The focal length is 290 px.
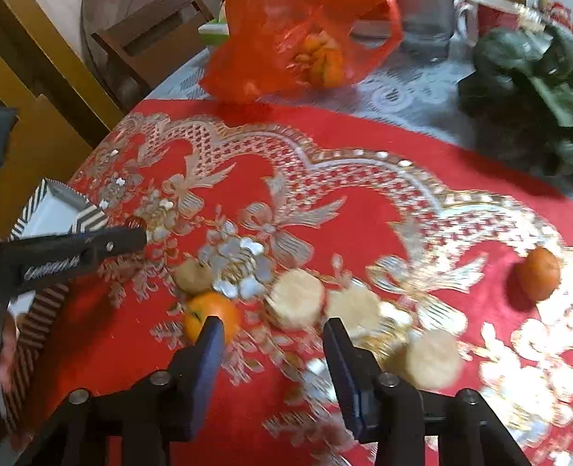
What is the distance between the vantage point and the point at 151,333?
0.613 ft

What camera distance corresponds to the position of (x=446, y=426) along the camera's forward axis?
6.1cm

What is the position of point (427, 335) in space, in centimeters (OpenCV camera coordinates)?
(7.2, 5.0, 12.4)

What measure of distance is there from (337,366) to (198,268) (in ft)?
0.40

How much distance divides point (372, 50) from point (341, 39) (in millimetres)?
54

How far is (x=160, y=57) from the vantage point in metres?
0.68

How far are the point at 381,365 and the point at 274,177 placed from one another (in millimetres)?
163

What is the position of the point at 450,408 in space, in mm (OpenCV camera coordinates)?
(52, 53, 64)

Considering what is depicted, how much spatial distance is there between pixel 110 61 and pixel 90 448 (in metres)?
1.00

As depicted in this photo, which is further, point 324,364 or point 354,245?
point 354,245

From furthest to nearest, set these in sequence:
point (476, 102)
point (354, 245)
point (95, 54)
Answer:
point (95, 54)
point (476, 102)
point (354, 245)

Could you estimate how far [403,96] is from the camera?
0.851 ft

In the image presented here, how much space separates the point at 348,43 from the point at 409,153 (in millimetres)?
151

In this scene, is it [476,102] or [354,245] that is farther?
[476,102]

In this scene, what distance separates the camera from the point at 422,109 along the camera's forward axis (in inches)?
9.47

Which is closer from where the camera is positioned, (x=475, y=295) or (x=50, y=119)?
(x=475, y=295)

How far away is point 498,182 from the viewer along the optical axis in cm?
17.5

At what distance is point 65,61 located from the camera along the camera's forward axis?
51.5cm

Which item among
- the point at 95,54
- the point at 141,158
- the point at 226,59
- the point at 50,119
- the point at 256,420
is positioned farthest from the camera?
the point at 95,54

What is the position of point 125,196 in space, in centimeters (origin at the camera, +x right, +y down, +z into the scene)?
(-18.1, -4.3, 28.3)

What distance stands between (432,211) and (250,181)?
146 mm

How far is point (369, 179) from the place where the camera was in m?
0.21

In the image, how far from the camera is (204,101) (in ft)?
1.11
